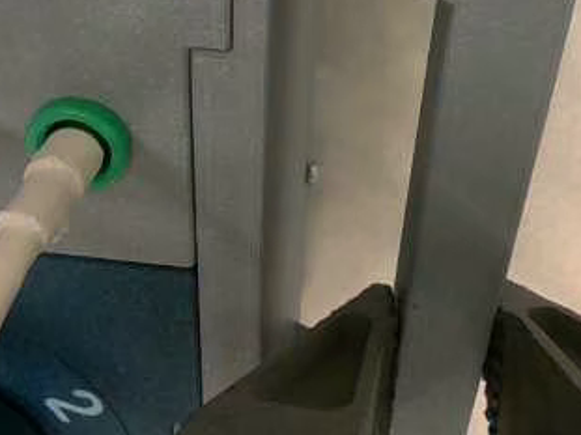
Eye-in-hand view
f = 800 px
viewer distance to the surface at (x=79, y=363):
5.6 in.
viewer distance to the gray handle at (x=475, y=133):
4.0 in.
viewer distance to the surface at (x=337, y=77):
7.8 in.
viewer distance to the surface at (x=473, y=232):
4.4 in.
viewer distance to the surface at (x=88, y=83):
4.3 in.
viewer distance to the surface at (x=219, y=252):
4.8 in.
